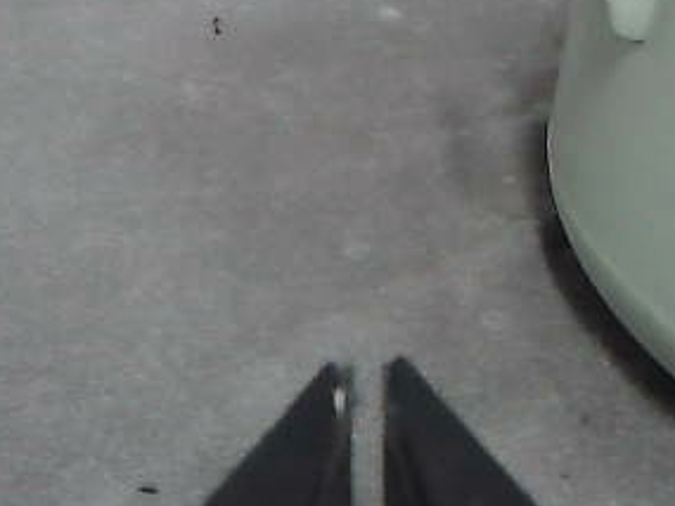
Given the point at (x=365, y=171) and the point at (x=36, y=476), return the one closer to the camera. The point at (x=36, y=476).
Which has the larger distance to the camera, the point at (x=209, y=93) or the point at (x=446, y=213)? The point at (x=209, y=93).
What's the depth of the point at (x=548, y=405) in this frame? Approximately 29.0 centimetres.
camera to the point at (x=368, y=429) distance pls Approximately 28.2 centimetres.
